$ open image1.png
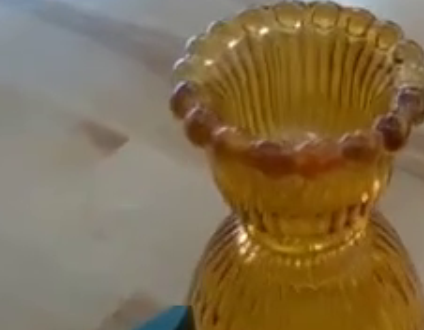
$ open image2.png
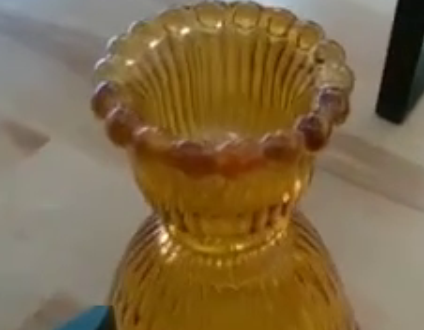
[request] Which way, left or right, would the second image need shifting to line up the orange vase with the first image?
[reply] right
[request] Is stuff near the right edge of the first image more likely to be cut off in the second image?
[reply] no
